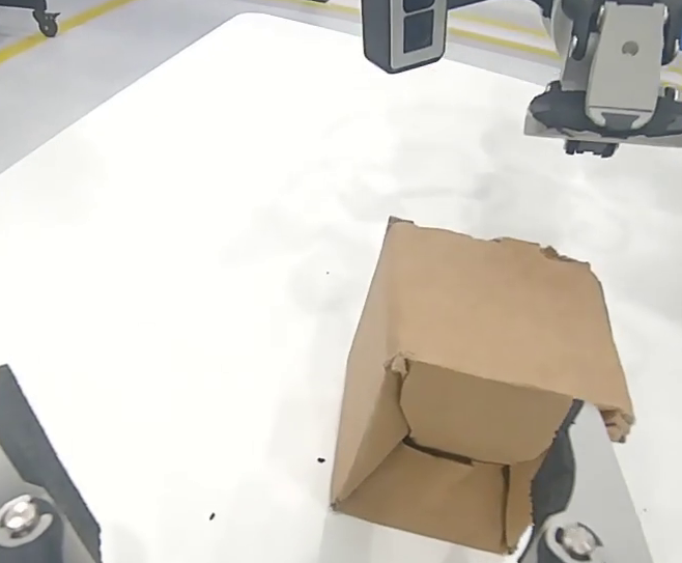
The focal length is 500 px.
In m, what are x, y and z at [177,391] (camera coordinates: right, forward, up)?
(-0.072, 0.212, -0.048)

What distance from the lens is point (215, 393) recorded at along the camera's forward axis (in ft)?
0.703

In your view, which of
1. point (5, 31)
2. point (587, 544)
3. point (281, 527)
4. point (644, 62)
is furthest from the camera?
point (5, 31)

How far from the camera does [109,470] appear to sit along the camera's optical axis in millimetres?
176

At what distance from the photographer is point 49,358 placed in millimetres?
214

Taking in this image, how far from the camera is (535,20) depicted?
276.6 cm

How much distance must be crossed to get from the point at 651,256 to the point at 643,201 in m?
0.081

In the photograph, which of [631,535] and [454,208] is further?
[454,208]

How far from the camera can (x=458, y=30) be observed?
2.895 meters

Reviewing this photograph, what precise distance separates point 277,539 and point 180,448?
5.5cm

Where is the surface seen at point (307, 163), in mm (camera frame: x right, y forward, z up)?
(-25, 386, 85)

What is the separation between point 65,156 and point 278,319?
0.207 meters

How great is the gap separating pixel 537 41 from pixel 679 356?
9.595 feet

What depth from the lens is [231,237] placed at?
0.305 metres

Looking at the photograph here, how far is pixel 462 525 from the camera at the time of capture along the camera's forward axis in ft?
0.572

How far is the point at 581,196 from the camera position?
41.7 cm

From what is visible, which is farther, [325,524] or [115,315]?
[115,315]

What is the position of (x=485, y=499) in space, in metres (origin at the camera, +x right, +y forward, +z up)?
(0.053, 0.171, -0.078)

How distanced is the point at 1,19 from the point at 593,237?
2.805m

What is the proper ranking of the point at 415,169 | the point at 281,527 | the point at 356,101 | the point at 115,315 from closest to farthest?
the point at 281,527
the point at 115,315
the point at 415,169
the point at 356,101

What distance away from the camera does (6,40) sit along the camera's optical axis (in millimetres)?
2117

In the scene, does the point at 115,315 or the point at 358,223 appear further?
the point at 358,223

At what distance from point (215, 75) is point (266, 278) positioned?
0.280 m
